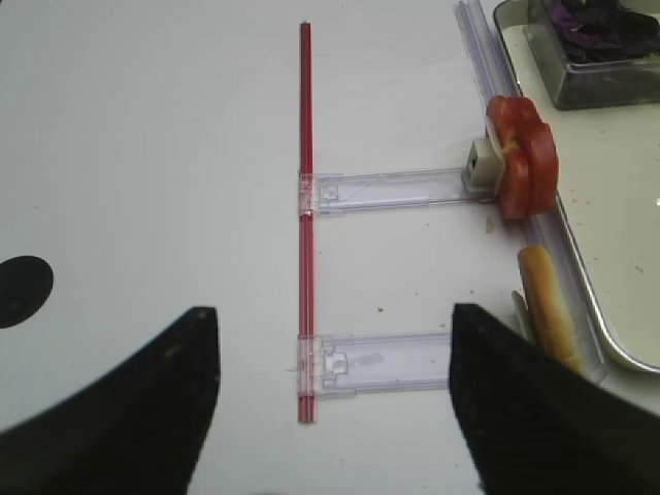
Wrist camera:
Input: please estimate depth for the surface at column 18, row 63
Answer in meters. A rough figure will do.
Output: 0.45 meters.
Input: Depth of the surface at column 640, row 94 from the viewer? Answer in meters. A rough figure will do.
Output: 0.37 meters.
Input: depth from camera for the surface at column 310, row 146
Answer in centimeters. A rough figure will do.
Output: 38 centimeters.
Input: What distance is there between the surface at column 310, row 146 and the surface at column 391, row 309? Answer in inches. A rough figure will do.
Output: 6 inches.
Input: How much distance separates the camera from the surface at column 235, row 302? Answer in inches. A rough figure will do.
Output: 13 inches.
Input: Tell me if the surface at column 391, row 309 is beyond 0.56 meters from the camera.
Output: No.
